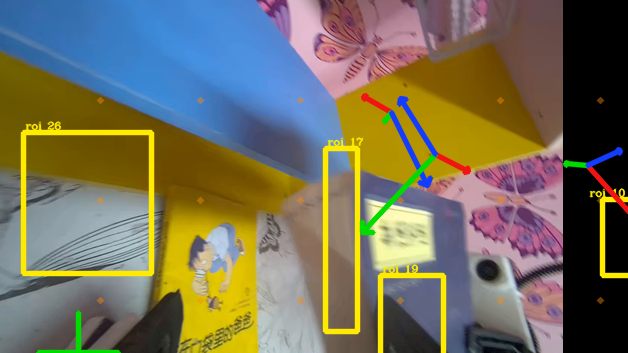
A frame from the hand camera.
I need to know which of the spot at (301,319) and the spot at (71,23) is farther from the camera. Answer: The spot at (301,319)
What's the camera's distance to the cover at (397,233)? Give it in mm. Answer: 126 mm
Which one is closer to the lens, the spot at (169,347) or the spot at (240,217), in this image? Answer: The spot at (169,347)
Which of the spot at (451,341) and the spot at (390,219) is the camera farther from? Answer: The spot at (451,341)
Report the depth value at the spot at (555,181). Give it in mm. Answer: 568 mm
